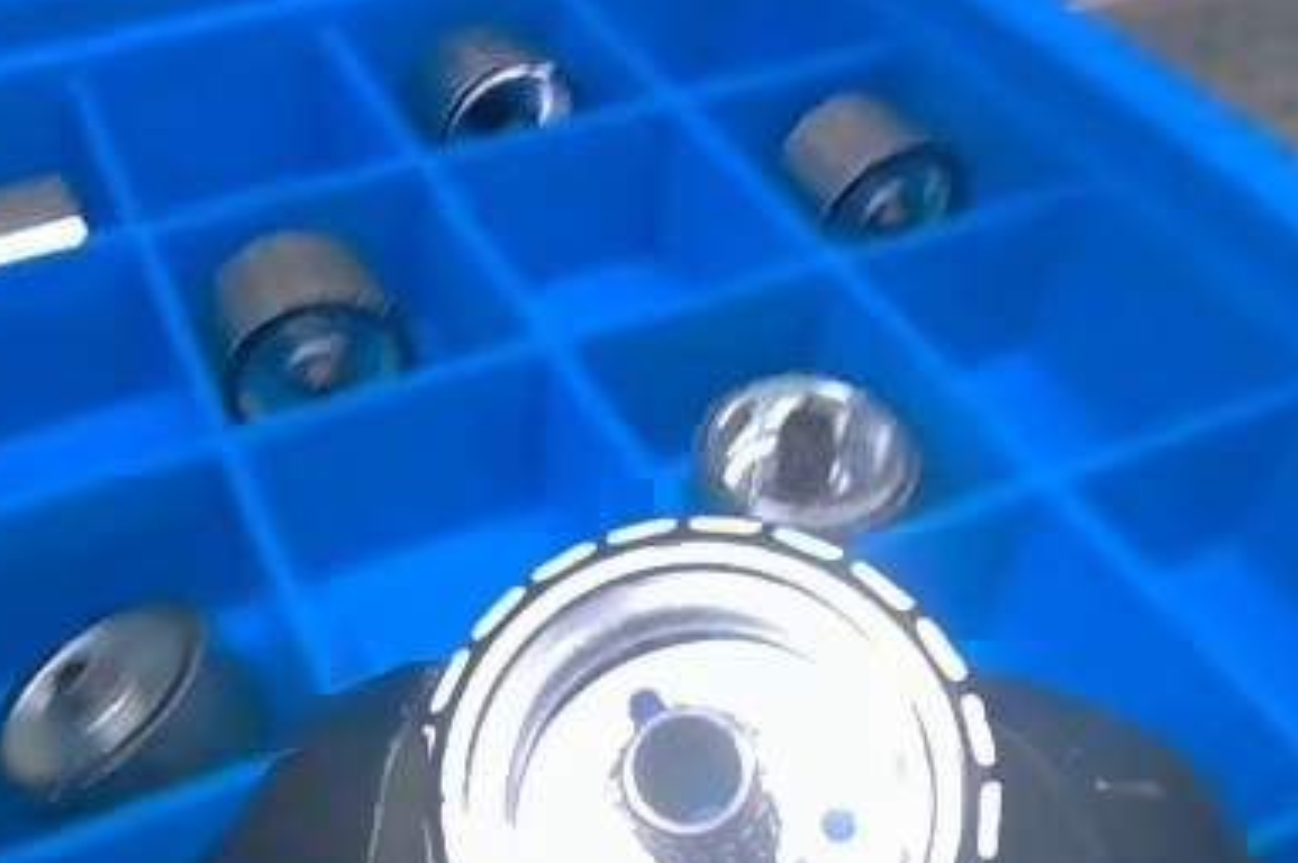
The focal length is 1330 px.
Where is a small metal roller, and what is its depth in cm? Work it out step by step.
Location: (311, 325)
Edge pixels: (223, 341), (380, 288)
Size in the image = sqrt((380 - 223)**2 + (341 - 288)**2) = 166 px
Real size ~ 2.7 cm
Depth = focal length * real size / size in the image = 1330 * 2.7 / 166 = 21.6 cm
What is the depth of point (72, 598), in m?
0.19
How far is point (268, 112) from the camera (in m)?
0.26
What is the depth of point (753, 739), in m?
0.10
